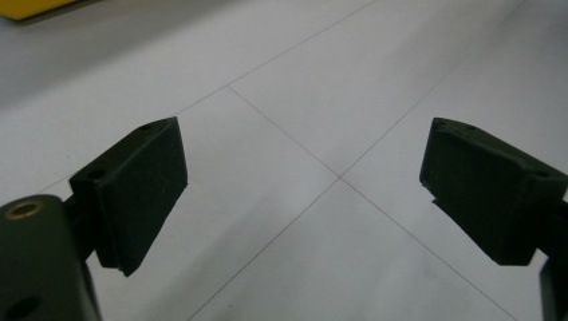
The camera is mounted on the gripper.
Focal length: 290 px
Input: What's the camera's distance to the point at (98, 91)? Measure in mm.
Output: about 175 millimeters
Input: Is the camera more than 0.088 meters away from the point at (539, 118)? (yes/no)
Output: yes
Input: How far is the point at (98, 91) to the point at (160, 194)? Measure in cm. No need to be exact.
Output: about 13 centimeters
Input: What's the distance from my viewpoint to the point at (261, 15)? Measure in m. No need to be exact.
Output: about 0.23 meters
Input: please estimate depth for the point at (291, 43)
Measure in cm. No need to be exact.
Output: about 21 centimeters
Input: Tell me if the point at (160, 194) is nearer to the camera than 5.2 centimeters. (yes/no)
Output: no
